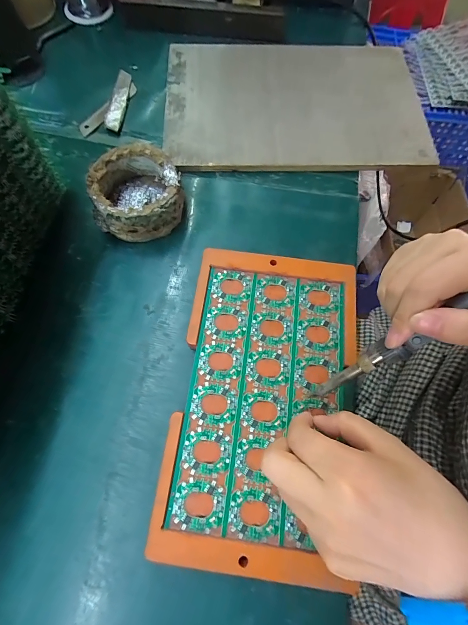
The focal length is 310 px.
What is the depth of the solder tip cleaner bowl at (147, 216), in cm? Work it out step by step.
Edge pixels: (136, 142), (136, 243)
Physical size ≈ 9.7 cm
Size in the image = 243 − 142 = 101 px
Distance = focal length × physical size / size in the image = 310 × 9.7 / 101 = 29.8 cm
